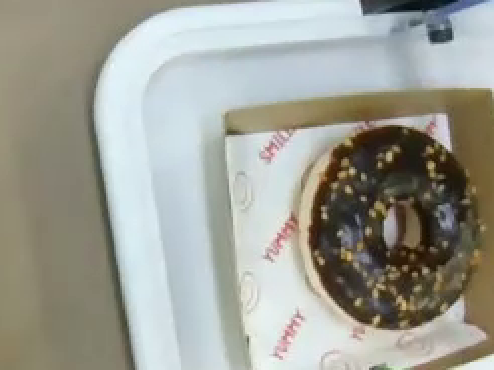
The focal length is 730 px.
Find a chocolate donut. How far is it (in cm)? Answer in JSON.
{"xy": [392, 288], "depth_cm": 30.4}
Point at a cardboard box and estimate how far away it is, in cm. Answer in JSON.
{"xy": [472, 109], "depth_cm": 32.7}
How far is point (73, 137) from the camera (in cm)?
31.4
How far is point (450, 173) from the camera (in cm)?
31.9
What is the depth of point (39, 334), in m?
0.311
